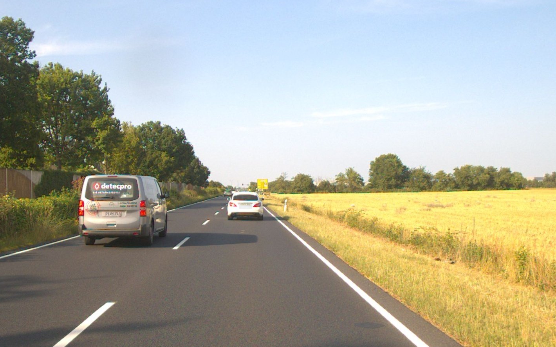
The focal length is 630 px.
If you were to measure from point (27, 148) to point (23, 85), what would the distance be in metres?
6.18

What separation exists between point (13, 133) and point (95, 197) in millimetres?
50308

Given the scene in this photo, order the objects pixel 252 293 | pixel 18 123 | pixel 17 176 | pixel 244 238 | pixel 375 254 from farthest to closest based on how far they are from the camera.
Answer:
pixel 18 123
pixel 17 176
pixel 244 238
pixel 375 254
pixel 252 293

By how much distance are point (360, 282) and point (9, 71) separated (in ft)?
155

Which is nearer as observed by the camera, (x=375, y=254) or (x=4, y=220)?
(x=375, y=254)

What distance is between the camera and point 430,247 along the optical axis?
927 inches

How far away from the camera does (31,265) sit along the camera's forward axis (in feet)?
41.4

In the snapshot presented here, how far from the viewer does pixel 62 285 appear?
10.1 meters

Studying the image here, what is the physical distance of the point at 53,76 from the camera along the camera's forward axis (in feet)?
260

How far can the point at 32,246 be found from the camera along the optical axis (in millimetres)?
17270

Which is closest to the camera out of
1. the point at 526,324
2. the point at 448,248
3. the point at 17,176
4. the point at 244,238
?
the point at 526,324

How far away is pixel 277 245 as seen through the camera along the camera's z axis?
1801cm

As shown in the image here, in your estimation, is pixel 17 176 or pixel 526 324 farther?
pixel 17 176

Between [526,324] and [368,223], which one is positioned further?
[368,223]

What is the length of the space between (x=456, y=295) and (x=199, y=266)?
570cm

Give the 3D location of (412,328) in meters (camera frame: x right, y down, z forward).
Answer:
(1.55, 1.70, 7.28)

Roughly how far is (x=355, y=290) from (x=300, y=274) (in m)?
2.07

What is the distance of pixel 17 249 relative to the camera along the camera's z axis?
16486mm

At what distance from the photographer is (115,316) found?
7715 mm

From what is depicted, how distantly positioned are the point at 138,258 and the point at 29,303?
6.01m

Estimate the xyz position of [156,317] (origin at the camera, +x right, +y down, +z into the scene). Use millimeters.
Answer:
(-1470, 1672, 7599)

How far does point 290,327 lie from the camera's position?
7131 millimetres

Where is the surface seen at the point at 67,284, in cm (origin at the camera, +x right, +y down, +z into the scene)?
(-343, 173, 1020)
